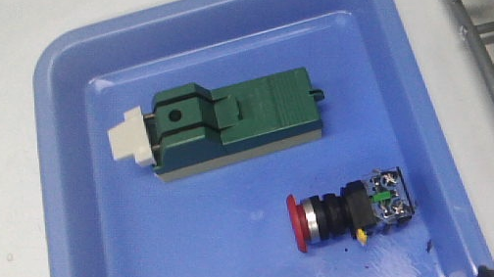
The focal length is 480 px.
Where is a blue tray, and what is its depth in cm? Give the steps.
Pixel: (204, 241)
Endpoints: (48, 241), (471, 212)
Apparent size = √((471 − 48)² + (241 − 212)²) = 424 px
Actual size ≈ 27.0 cm
Depth = focal length × actual size / apparent size = 480 × 27.0 / 424 = 30.6 cm
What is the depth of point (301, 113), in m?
0.320
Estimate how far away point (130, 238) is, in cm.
33.6
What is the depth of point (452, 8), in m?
0.354
